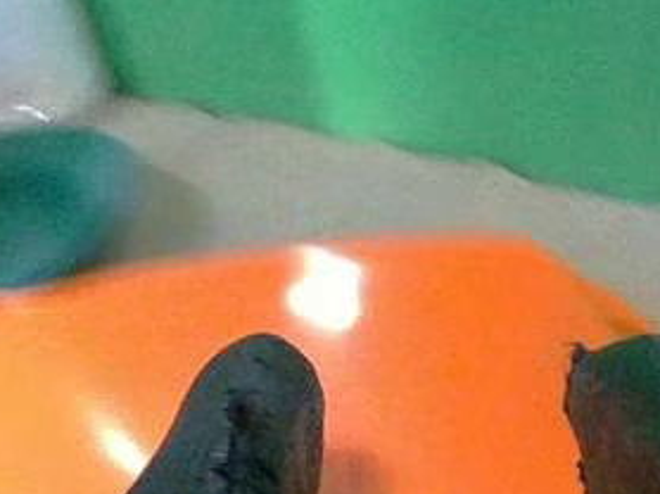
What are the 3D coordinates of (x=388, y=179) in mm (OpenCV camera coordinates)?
(25, -29, 417)

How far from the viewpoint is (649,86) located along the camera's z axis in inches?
12.20

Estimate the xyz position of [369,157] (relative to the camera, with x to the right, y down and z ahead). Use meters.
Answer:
(0.018, -0.039, 0.430)

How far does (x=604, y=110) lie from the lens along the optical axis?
327mm

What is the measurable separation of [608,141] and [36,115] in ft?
1.12

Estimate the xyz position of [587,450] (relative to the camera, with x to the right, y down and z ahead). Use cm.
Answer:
(2.5, 2.0, 9.0)

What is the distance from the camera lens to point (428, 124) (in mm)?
395

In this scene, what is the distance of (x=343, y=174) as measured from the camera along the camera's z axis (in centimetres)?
43.5

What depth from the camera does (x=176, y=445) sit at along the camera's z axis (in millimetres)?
76

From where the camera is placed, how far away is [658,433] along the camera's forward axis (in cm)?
7.3

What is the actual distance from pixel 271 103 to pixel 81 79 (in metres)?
0.15

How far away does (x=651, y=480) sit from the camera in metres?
0.07

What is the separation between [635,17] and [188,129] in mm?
280

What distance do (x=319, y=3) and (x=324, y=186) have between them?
0.256ft

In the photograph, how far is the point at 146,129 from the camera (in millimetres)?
539

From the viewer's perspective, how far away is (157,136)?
52.9cm

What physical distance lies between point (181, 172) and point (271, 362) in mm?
399
